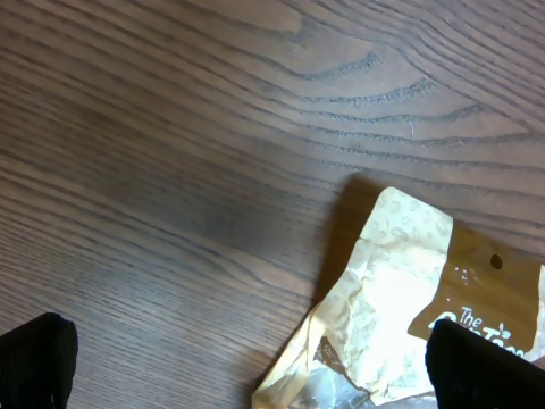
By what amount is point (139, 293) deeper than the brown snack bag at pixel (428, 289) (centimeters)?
About 3 cm.
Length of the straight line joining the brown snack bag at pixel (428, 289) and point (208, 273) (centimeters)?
Straight line: 11 cm.
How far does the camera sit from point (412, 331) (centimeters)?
Close to 19 cm.
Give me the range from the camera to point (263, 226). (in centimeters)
20 cm from the camera.
